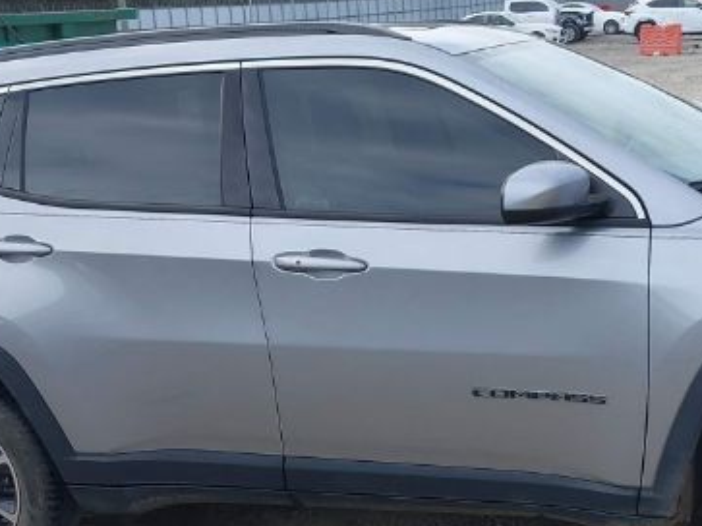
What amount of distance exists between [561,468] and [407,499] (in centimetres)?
52

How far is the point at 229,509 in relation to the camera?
5.19 m

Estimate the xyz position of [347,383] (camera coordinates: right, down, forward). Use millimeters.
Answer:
(-10, 365, 3999)

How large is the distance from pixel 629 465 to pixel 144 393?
61.0 inches

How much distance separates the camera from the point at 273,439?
13.7 ft

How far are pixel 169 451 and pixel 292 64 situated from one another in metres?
1.29

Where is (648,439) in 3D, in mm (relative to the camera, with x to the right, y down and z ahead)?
(843, 500, 3671)

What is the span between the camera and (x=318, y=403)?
4.06m

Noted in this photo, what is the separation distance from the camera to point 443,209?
3920mm

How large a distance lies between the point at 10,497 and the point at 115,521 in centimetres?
66

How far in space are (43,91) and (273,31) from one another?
2.67 feet

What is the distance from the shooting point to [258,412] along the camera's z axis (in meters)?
4.15

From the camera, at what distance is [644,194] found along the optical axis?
12.2 feet

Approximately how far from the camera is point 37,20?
10187 mm

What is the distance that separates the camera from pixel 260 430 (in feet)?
13.7

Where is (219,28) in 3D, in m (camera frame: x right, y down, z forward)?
(-0.44, -0.80, 4.63)

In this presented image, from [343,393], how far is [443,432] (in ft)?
1.08

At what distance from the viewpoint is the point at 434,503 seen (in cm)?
404
